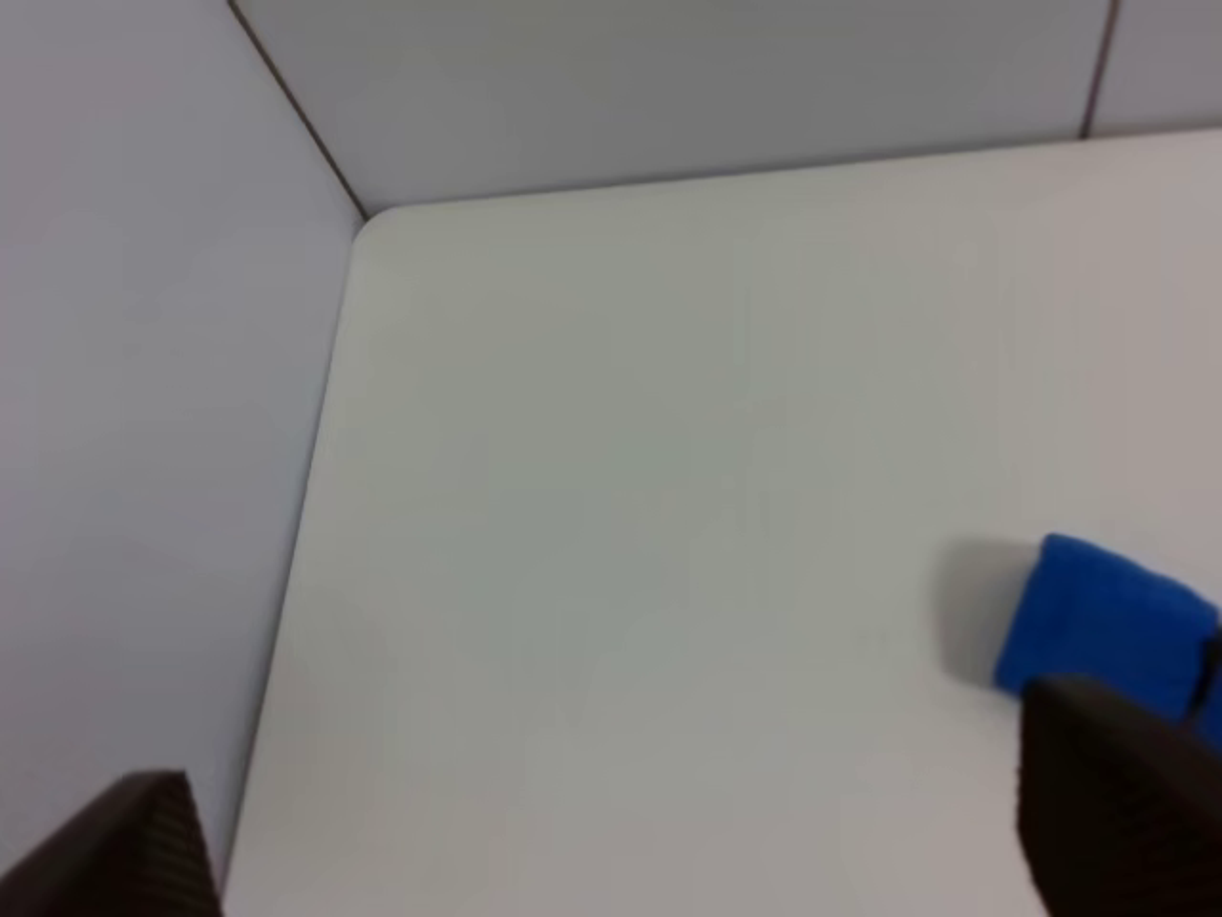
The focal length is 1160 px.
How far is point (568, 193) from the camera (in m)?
0.652
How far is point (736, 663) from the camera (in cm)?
49.9
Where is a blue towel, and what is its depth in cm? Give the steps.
Location: (1096, 616)
Edges: (1020, 607), (1200, 674)
Size in the image = √((1200 − 1020)² + (674 − 607)²) = 192 px
Actual size ≈ 6.8 cm
Depth = focal length × actual size ÷ size in the image = 1160 × 6.8 ÷ 192 = 41.1 cm
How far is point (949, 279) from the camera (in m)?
0.567
